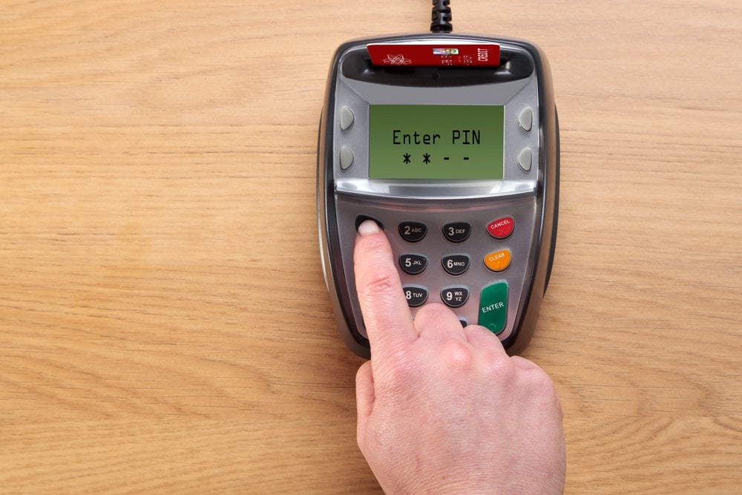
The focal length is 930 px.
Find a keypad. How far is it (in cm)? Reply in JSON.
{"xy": [461, 266], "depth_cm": 38.5}
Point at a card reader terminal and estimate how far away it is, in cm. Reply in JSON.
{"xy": [441, 181], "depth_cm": 38.3}
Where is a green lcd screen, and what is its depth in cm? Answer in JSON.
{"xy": [435, 142], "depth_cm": 38.3}
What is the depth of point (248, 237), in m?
0.414
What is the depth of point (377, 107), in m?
0.383
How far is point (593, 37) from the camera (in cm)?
41.7
